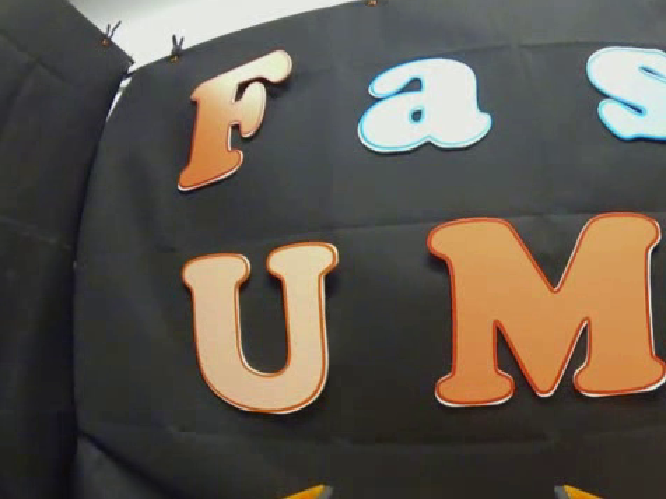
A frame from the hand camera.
<question>Along the viewing direction, how far away is point 620,269?
Options: 0.079 m | 0.299 m | 0.154 m | 0.584 m</question>
<answer>0.584 m</answer>
<question>Tell me how far into the scene point 311,436 sits, measured from the camera.
Options: 0.408 m | 0.707 m</question>
<answer>0.707 m</answer>
<question>What's the camera's distance to point 217,49?
Options: 0.534 m | 2.063 m | 4.054 m | 1.050 m</question>
<answer>1.050 m</answer>
<question>Which object, point 115,74 or point 490,361, has more distance to the camera?
Options: point 490,361 | point 115,74</question>
<answer>point 115,74</answer>
<question>Checking: how far is point 635,350 from my camera right now?
Options: 0.272 m | 0.550 m | 0.135 m | 0.067 m</question>
<answer>0.550 m</answer>
<question>I want to know how far point 640,361 is from the camera.
Options: 0.267 m | 0.543 m | 0.132 m</question>
<answer>0.543 m</answer>
<question>Estimate how far point 115,74 lies from point 311,436 in the physical scene.
Options: 0.602 m | 0.850 m | 1.200 m</question>
<answer>1.200 m</answer>
